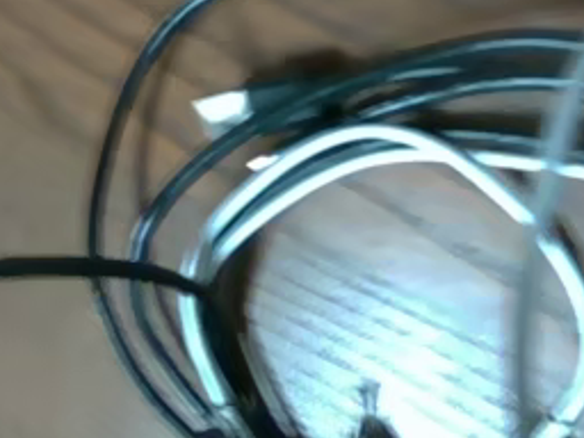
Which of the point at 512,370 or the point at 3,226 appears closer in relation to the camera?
the point at 512,370

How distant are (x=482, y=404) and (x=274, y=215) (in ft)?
0.224

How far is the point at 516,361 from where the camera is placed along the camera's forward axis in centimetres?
16.7

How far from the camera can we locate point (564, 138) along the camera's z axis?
154 millimetres

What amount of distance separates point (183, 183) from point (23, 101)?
7.3 centimetres

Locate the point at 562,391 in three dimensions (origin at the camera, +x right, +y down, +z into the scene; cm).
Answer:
(6.1, 3.9, 16.7)

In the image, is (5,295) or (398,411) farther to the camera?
(5,295)

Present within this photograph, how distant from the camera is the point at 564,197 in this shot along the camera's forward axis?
0.160 m

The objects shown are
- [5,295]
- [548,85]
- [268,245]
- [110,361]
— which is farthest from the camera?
[5,295]

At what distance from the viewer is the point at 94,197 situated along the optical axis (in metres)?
0.228

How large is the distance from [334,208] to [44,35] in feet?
0.364

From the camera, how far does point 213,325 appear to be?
8.16 inches

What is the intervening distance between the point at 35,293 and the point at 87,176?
0.050 metres

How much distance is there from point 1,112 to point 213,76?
3.44 inches

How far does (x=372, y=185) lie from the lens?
0.597 ft

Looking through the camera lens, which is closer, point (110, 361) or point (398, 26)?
point (398, 26)

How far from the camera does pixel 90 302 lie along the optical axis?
0.777 ft

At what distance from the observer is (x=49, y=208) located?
0.787ft

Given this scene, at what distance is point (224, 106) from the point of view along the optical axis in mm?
192

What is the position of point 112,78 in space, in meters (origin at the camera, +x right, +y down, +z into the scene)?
(-0.053, -0.041, 0.218)

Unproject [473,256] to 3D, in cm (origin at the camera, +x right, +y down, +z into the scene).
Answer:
(4.2, 0.9, 17.2)

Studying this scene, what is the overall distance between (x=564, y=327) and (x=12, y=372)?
0.191 meters

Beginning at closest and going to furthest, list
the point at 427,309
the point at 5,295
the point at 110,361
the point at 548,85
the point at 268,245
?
the point at 548,85, the point at 427,309, the point at 268,245, the point at 110,361, the point at 5,295
